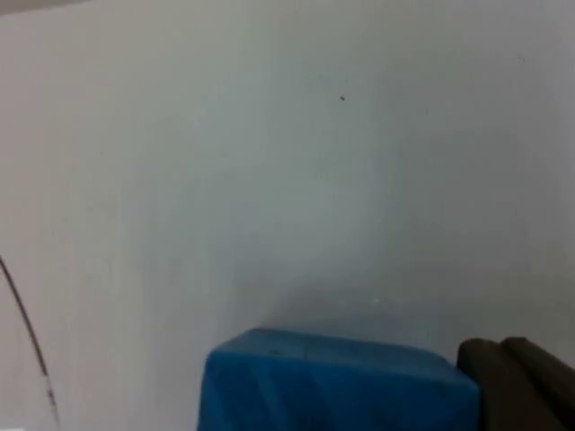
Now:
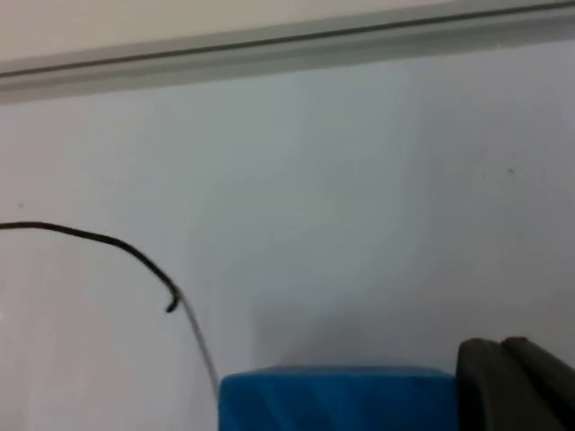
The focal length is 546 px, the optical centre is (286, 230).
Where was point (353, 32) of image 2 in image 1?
out of view
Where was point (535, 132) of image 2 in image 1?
[378, 61]
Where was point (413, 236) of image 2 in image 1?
[256, 181]
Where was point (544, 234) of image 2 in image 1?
[386, 171]
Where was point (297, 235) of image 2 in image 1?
[135, 188]
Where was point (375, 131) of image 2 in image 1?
[212, 68]
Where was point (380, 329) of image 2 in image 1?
[225, 282]
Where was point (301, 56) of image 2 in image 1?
out of view
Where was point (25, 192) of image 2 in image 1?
out of view
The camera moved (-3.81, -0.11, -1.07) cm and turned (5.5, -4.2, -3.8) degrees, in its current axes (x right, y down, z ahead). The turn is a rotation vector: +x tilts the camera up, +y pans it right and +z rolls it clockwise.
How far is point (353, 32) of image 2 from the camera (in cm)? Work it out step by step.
In image 1: out of view, so can't triangulate
Estimated depth ≈ 19.8 cm
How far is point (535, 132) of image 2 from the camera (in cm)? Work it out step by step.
In image 1: (378, 61)
Lens distortion: small
Corrected for the turn = (378, 61) rotated by (-5.5, 4.2, 3.8) degrees = (426, 122)
Disparity in x = 426 - 535 = -109 px
Pixels from centre = 426 - 286 = 140 px
Depth = (focal length × move right - pixels from centre × move ahead) / disparity = (546 × (-3.81) - 140 × (-1.07)) / (-109) = (-2080.26 - (-149.8)) / (-109) = -1930.46 / (-109) = 17.7 cm
